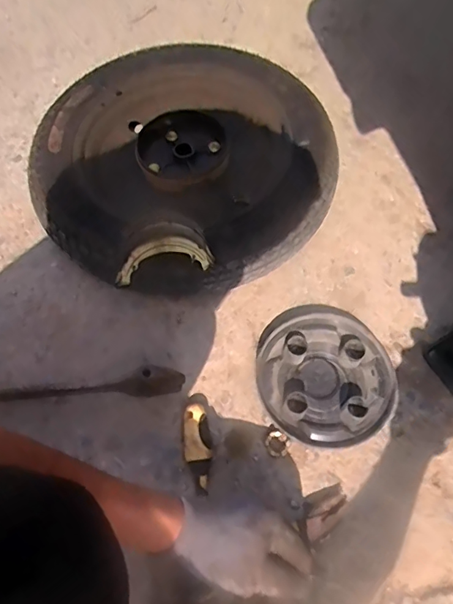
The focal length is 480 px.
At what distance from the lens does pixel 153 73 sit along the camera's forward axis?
78.6cm

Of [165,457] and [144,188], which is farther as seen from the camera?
[144,188]

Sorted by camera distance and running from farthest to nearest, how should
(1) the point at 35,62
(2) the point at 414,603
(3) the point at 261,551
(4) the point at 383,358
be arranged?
(1) the point at 35,62 > (4) the point at 383,358 > (2) the point at 414,603 > (3) the point at 261,551

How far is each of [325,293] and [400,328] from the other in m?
0.107

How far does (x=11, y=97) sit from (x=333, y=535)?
866 mm

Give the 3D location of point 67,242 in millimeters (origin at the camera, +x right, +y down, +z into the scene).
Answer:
(-207, -78, 631)

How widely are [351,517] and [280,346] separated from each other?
0.209 m

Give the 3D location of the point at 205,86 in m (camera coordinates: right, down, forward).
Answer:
(-0.035, -0.353, 0.794)

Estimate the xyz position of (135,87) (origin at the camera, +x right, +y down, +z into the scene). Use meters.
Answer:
(-0.146, -0.343, 0.775)

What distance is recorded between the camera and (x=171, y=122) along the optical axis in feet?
2.483

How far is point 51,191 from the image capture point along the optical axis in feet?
2.149

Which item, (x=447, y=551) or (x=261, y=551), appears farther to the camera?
(x=447, y=551)

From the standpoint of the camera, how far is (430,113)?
83.3 cm

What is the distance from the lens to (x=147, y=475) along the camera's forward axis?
567 mm

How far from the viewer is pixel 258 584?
1.312ft

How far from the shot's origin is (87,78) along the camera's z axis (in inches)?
30.11

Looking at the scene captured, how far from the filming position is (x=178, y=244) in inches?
22.63

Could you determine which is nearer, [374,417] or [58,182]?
[374,417]

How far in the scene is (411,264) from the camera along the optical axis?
684 millimetres

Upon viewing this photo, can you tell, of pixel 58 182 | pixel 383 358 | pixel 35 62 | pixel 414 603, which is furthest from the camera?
pixel 35 62

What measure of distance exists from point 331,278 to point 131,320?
284 mm

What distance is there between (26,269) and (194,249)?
0.923 feet

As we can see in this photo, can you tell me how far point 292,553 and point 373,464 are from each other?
17.9cm
